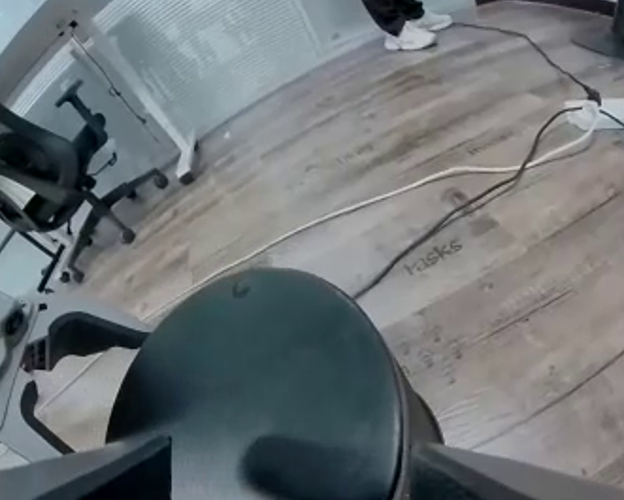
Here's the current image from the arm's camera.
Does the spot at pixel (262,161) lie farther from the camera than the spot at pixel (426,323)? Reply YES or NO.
YES.
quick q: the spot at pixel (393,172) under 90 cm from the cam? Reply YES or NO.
YES.
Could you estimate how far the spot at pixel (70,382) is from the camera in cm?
Approx. 65.0 cm.
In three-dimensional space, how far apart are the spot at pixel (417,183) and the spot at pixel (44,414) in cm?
Approx. 128.6 cm.
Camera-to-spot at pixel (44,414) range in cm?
Approx. 61.4 cm.
